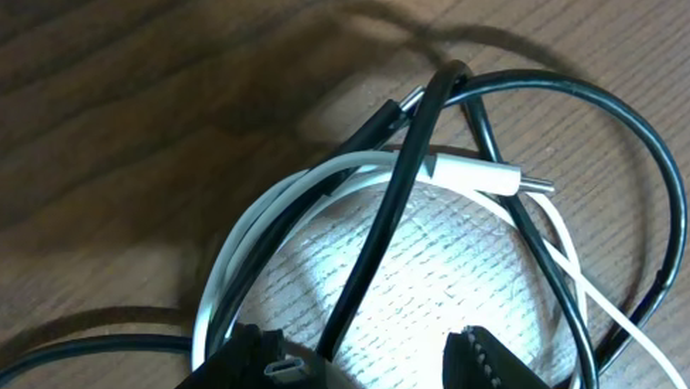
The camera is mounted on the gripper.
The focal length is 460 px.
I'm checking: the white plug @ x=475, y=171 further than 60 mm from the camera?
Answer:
yes
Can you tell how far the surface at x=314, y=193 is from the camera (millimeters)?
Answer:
110 mm
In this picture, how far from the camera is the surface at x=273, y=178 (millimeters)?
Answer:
126 mm
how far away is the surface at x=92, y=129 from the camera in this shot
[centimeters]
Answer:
12 cm
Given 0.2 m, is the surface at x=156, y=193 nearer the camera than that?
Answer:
yes
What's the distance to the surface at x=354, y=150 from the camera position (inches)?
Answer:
4 in
